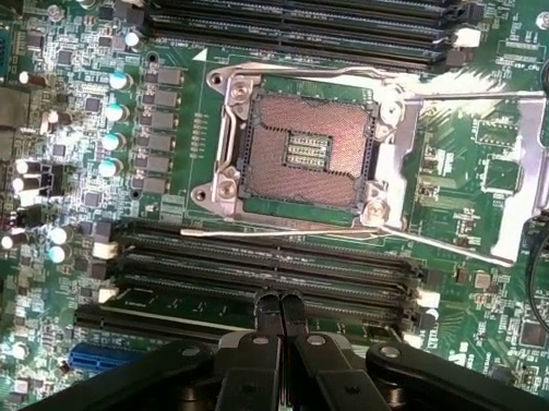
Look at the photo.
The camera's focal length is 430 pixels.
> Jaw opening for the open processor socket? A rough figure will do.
approx. 62 millimeters
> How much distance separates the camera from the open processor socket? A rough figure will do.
approx. 202 millimeters
